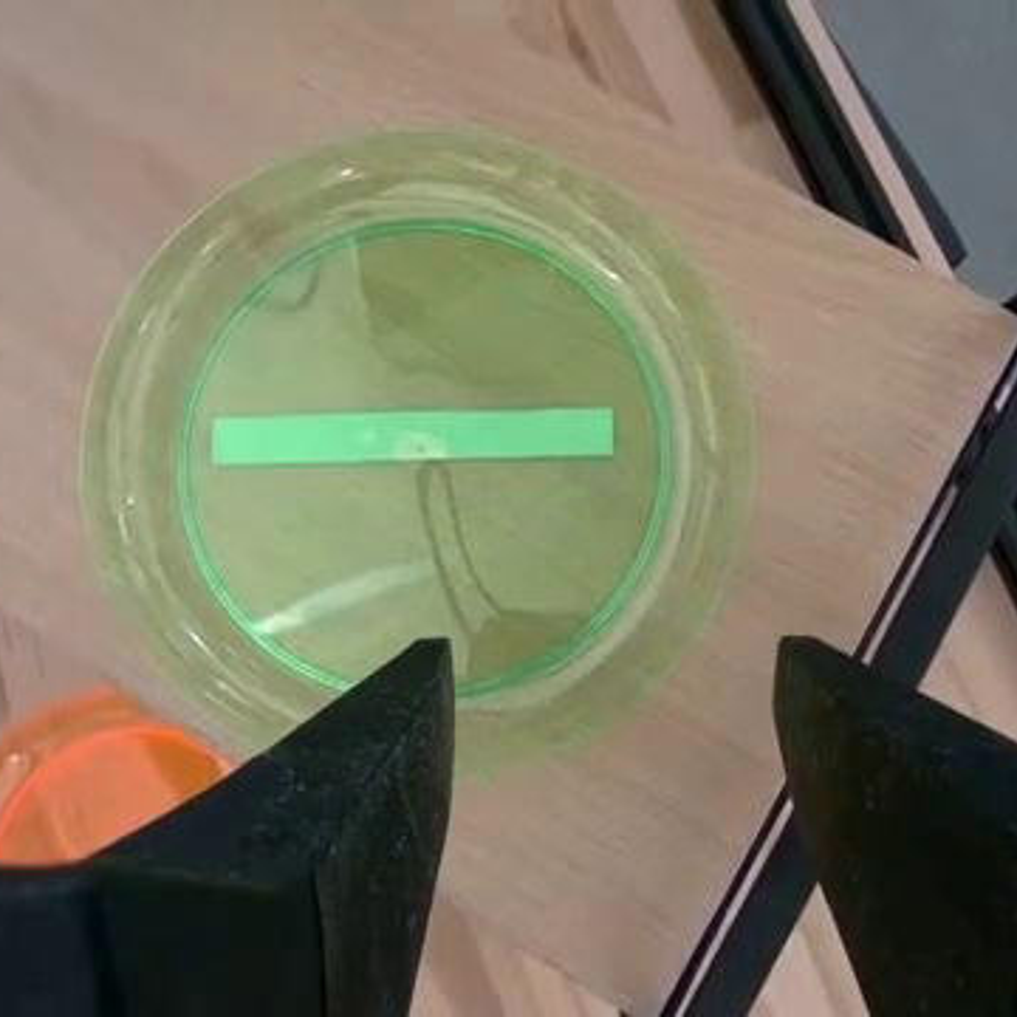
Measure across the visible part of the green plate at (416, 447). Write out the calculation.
Actual size ≈ 16.8 cm
Edges: (88, 420), (750, 475)
Size in pixels = √((750 − 88)² + (475 − 420)²) = 664 px
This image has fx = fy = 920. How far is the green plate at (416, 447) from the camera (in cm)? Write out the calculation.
Depth = focal length × actual size ÷ size in pixels = 920 × 16.8 ÷ 664 = 23.3 cm
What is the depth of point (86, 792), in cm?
35.3
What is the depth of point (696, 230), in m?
0.25
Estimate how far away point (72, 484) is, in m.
0.23
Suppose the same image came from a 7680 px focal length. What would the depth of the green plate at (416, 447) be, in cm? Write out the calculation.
Depth = focal length × actual size ÷ size in pixels = 7680 × 16.8 ÷ 664 = 194.3 cm
